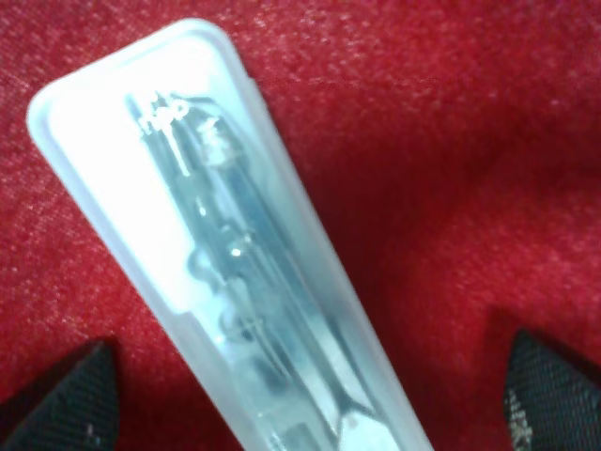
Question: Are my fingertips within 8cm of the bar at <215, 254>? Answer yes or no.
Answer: yes

